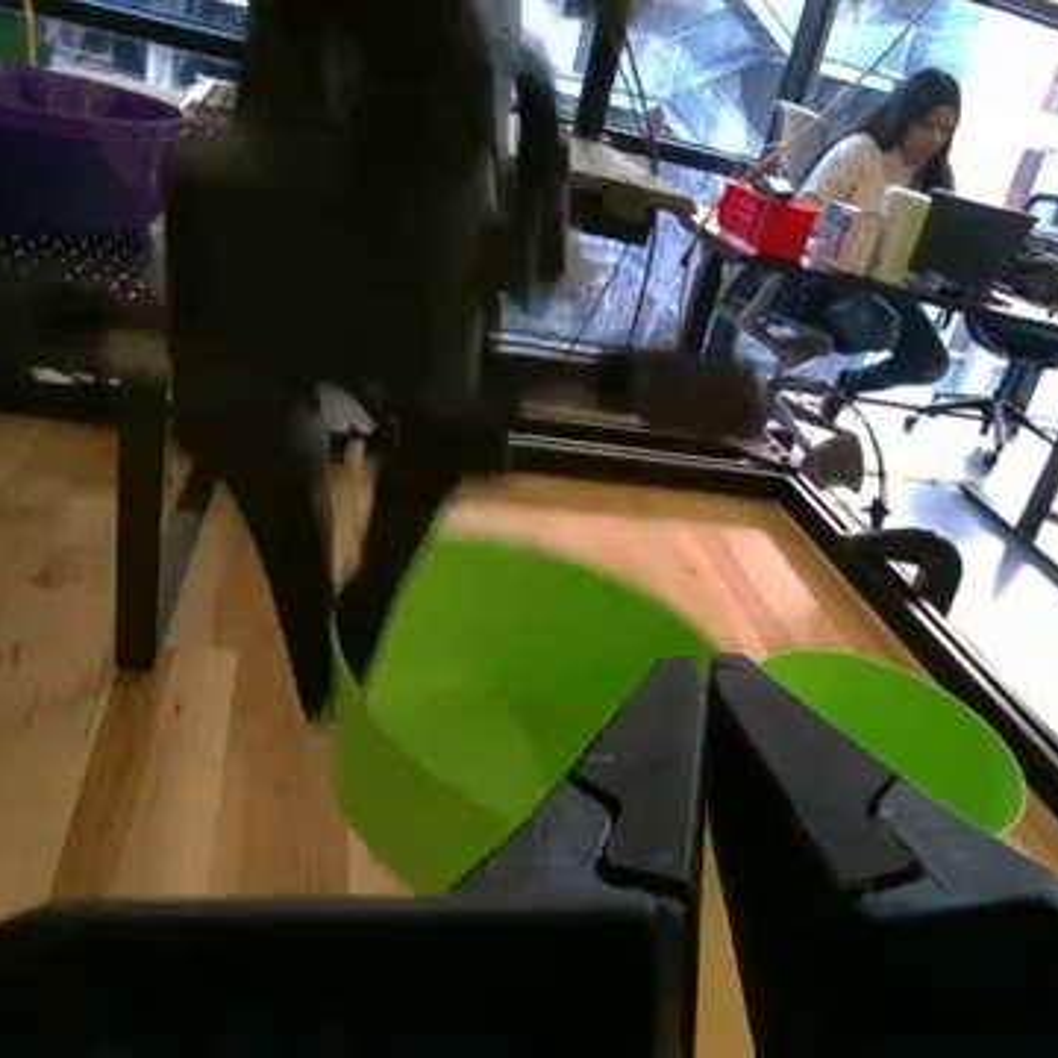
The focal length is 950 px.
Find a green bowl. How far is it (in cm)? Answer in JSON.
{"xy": [880, 703], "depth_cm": 43.2}
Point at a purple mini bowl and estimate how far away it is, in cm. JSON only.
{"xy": [45, 145], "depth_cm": 38.3}
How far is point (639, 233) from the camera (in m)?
1.090
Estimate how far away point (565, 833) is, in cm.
6.5
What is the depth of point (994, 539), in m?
3.287
